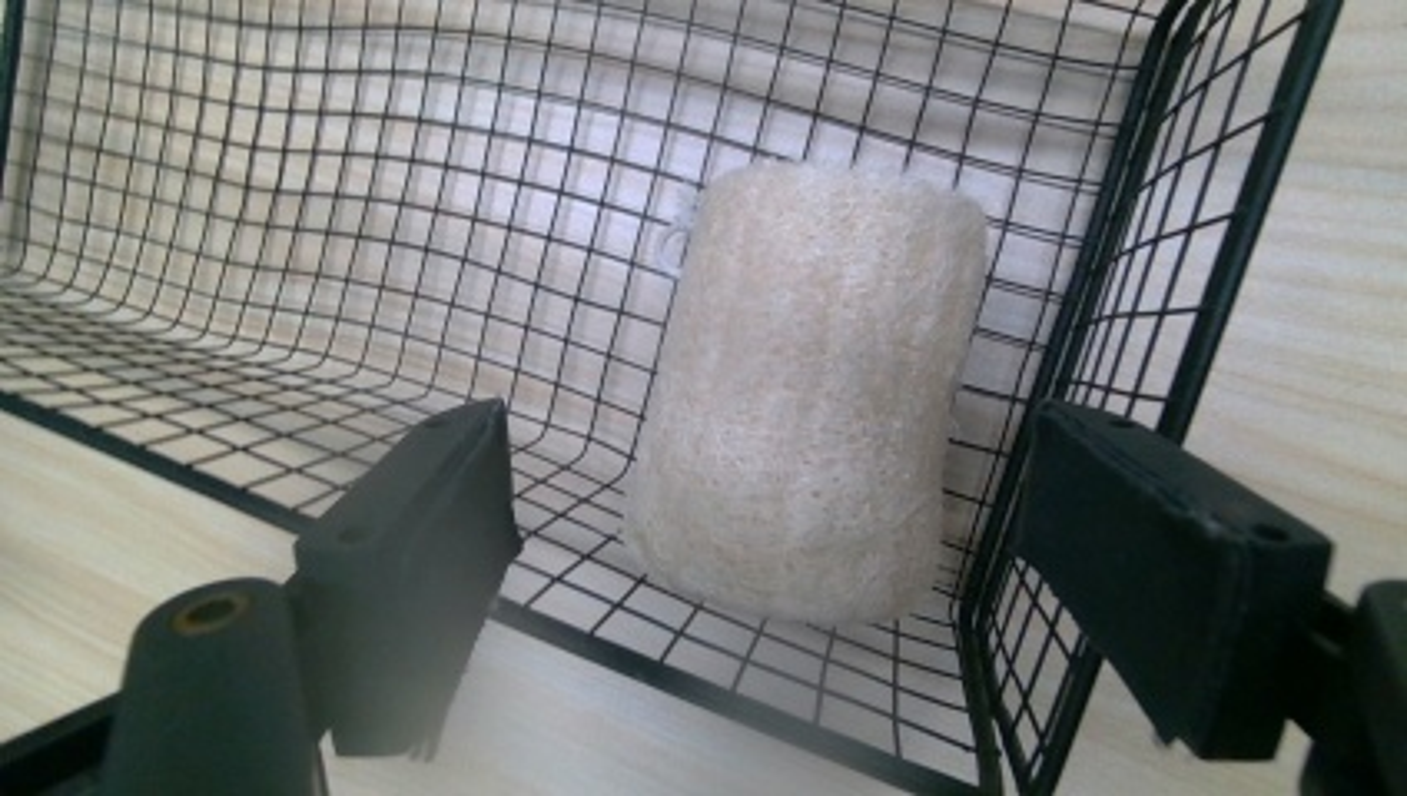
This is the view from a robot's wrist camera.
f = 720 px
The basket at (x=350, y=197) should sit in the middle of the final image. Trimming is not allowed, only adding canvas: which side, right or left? Left.
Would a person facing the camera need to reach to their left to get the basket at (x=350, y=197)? No.
